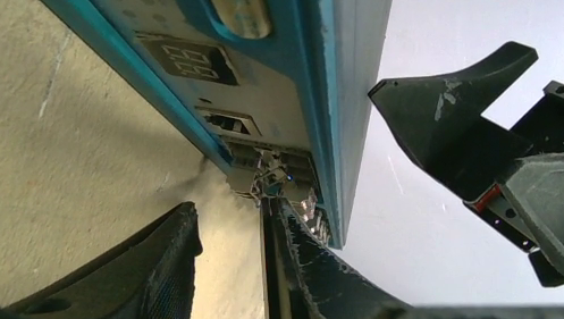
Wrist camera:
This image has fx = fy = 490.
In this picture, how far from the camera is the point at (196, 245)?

That's 132 millimetres.

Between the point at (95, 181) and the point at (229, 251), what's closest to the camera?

It's the point at (95, 181).

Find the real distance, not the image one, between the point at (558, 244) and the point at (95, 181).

Roughly 195 millimetres.

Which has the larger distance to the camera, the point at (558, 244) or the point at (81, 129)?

The point at (558, 244) sits farther back.

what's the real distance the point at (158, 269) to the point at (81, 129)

Looks like 30 millimetres.

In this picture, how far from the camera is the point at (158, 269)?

92 millimetres from the camera.

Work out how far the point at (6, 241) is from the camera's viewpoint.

The point at (6, 241) sits about 74 millimetres away.

